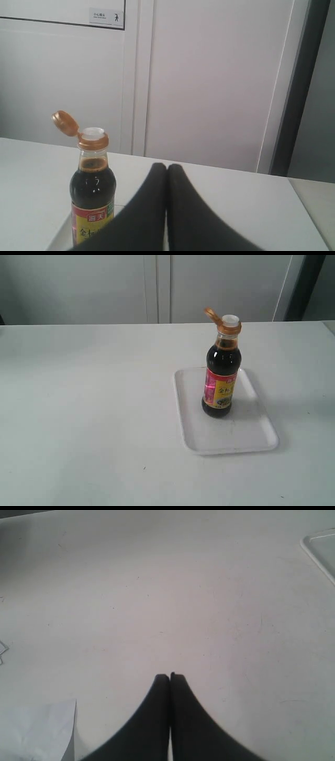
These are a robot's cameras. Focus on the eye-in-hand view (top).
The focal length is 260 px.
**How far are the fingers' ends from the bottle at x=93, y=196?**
roughly 275 mm

